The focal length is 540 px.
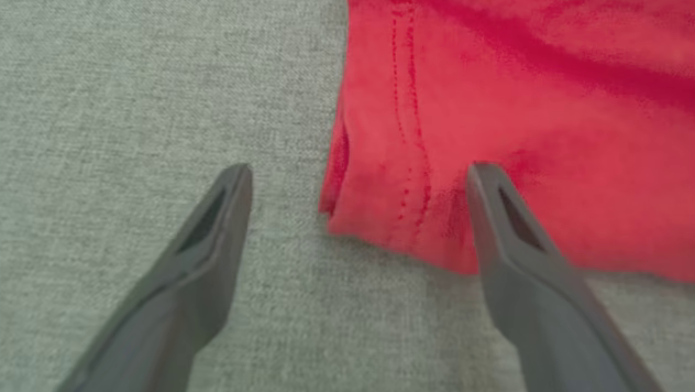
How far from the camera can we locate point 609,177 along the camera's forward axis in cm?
13.0

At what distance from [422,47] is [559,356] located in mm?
100

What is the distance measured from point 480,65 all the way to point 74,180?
0.109 m

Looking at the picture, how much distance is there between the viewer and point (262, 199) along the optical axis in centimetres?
12.8

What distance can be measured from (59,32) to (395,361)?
0.131 meters

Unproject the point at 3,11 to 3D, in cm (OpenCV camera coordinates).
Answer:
(-10.4, -5.6, 15.7)

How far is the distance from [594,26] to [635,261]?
65mm

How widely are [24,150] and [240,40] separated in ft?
0.209

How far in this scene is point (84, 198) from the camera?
125 mm

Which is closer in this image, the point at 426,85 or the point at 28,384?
the point at 28,384

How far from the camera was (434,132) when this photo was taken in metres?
0.132

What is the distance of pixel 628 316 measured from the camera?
119 mm

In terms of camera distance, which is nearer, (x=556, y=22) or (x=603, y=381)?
(x=603, y=381)

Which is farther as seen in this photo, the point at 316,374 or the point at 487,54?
the point at 487,54

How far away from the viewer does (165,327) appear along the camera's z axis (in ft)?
0.243

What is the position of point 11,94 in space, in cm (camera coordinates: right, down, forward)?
(-8.9, -2.7, 14.0)

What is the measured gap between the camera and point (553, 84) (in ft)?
0.473

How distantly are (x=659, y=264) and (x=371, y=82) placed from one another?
83 mm

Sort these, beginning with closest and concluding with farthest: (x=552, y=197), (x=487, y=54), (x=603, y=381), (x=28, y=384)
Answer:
(x=603, y=381), (x=28, y=384), (x=552, y=197), (x=487, y=54)

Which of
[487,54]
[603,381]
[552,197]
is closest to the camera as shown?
[603,381]

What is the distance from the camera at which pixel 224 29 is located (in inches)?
6.14

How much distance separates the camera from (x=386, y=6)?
15.6 centimetres

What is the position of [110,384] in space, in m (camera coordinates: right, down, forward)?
(-0.029, 0.023, 0.067)
